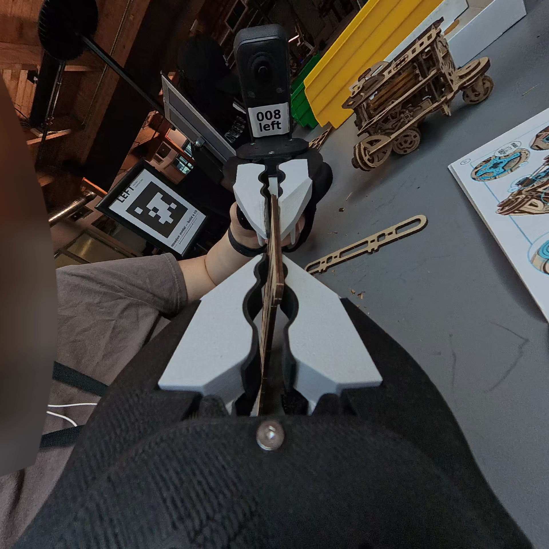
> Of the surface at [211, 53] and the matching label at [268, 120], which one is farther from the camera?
surface at [211, 53]
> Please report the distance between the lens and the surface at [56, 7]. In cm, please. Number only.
116.4
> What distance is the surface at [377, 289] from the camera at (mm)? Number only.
183
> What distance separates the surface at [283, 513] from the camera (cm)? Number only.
4.0
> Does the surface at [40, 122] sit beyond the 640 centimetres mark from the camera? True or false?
false
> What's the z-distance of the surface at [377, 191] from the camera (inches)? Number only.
10.1
